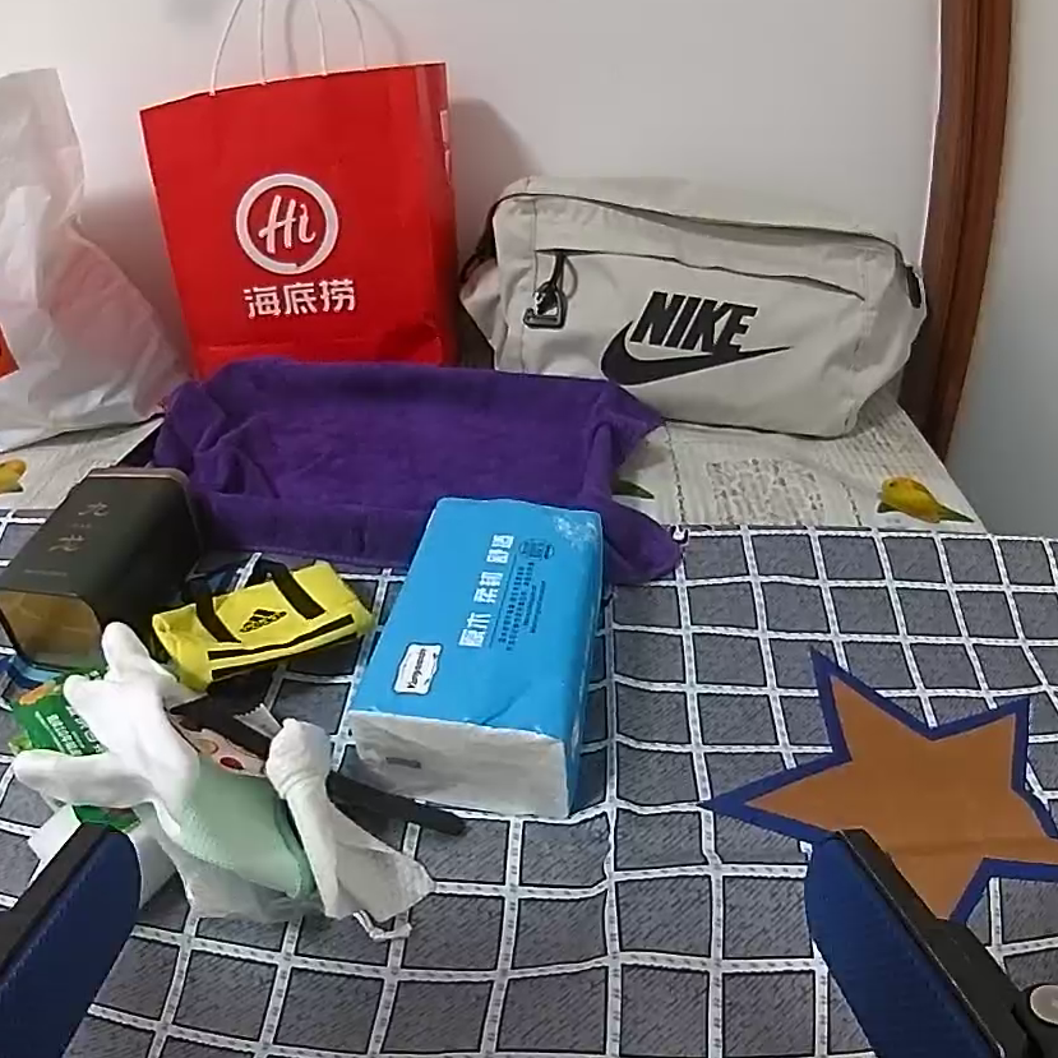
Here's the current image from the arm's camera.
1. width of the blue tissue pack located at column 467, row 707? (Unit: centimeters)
9.0 cm
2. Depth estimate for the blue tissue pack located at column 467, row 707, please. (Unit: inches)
12.0 in
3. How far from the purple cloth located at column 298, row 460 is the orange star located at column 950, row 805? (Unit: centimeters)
47.6 cm
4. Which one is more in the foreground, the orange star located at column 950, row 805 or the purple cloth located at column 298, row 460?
The orange star
